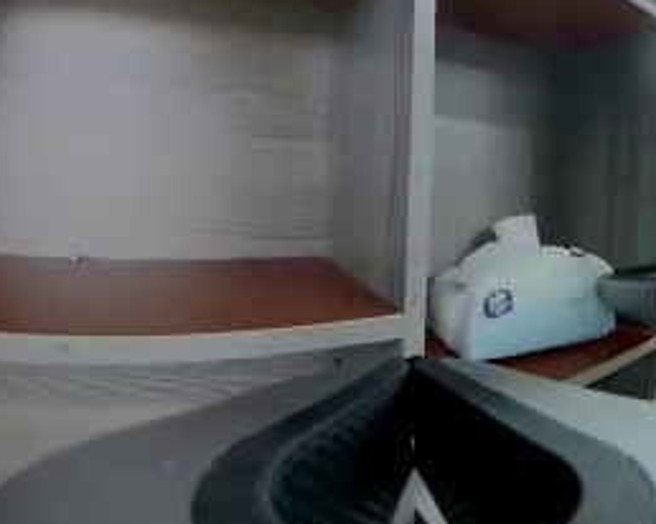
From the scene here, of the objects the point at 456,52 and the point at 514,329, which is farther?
the point at 456,52

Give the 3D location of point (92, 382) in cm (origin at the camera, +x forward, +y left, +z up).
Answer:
(26.7, 16.7, -9.1)

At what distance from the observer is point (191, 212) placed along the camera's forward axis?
0.260 meters

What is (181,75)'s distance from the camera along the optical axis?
0.779 feet

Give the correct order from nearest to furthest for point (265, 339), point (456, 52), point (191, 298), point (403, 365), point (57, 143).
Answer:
point (403, 365) → point (265, 339) → point (191, 298) → point (57, 143) → point (456, 52)

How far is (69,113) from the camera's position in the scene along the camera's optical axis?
22.4cm

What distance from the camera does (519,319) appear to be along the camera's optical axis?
0.241 metres

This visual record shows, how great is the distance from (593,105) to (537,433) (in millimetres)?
355

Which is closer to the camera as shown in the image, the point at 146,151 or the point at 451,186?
the point at 146,151

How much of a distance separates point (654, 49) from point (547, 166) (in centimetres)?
15.4

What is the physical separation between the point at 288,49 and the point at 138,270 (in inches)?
7.09

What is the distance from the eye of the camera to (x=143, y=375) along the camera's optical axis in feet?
0.906

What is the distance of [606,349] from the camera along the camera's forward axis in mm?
247

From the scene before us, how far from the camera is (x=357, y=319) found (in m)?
0.169

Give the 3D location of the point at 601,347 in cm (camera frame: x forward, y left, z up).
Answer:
(25.1, -20.0, -7.5)

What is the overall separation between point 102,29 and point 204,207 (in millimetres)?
141

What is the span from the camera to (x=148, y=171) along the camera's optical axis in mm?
247

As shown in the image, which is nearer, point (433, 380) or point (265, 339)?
point (433, 380)

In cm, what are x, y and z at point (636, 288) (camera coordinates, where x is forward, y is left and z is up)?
(20.6, -19.8, -2.8)

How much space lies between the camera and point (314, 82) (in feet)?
0.861

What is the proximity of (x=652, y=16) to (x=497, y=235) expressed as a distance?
0.229 meters

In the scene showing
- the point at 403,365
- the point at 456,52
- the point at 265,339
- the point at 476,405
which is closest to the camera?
the point at 476,405

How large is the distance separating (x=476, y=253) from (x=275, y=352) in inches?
7.43
